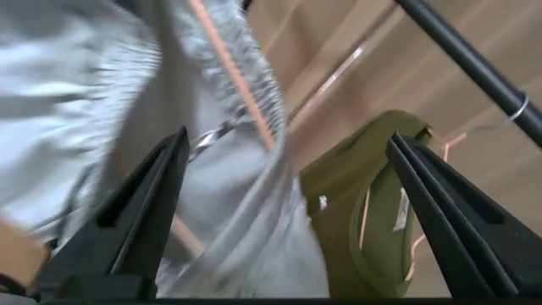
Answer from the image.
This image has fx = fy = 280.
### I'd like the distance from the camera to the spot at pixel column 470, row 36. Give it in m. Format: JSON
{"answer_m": 0.442}

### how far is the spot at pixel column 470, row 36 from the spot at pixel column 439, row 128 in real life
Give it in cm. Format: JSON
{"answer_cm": 16.5}

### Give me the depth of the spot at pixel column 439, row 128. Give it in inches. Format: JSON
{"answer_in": 20.5}

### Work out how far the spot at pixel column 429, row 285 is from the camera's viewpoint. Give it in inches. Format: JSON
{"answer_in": 25.0}

